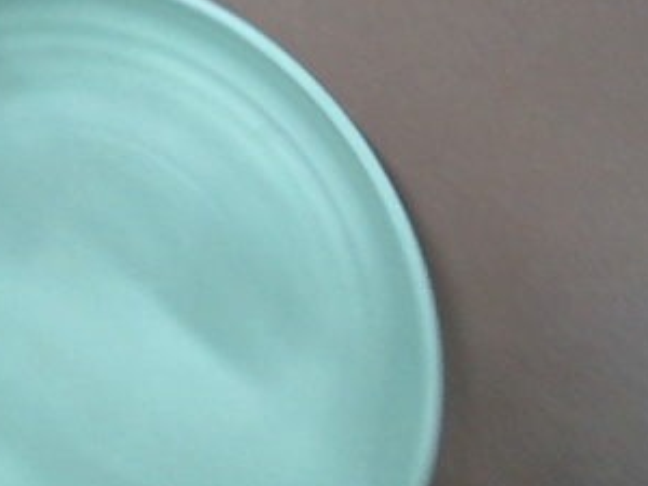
### distance camera the plate at [135, 389]
Give it in mm.
about 222 mm

### Compute the norm of the vector from the plate at [135, 389] to the point at [446, 247]. Give it in mm.
about 90 mm

### What is the direct line distance between the point at [480, 266] and the point at [48, 139]? Give it in mm.
about 115 mm

### the camera and the point at [446, 247] more than 90 mm apart?
yes

### distance from the point at [389, 275] to the point at [309, 35]? Give it in mm.
about 62 mm

### does the point at [309, 35] sit further than 430 mm away from the lens
no

### How far are the point at [448, 299] and the point at [124, 288] from each other? Give it in mm.
about 83 mm

